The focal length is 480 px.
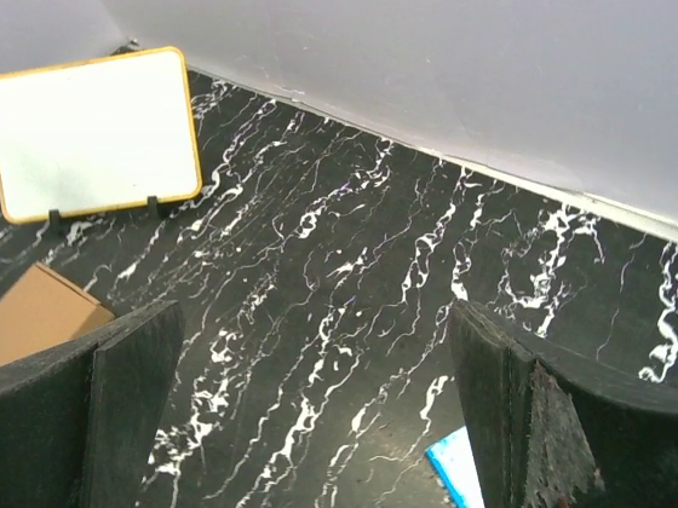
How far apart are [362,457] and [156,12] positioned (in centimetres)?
78.9

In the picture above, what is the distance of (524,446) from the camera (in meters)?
0.10

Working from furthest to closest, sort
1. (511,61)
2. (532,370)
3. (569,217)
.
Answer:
(569,217)
(511,61)
(532,370)

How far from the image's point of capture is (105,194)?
66.9cm

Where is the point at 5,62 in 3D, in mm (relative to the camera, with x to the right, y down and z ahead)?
(-557, -320, 784)

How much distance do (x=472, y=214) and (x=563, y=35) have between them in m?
0.23

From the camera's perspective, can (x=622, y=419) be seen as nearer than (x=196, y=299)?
Yes

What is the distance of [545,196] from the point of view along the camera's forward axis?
0.61 m

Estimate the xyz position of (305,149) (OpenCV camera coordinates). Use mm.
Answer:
(-50, -156, 713)

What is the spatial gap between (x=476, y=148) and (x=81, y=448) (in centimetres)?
63.6

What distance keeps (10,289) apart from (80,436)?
2.303ft

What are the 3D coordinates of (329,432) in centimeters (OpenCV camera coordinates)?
(-1.0, 19.0, 50.6)

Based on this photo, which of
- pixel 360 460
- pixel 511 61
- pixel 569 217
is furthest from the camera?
pixel 569 217

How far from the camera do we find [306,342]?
0.56 m

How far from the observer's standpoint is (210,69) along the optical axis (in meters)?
0.84

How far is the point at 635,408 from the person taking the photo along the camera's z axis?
0.06 metres

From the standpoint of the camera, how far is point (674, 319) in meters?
0.51

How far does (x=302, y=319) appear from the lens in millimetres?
575

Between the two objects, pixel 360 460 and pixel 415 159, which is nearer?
pixel 360 460

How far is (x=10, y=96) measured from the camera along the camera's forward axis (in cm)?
67.1

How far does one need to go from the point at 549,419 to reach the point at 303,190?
23.88 inches

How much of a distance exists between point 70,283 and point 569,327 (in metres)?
0.61
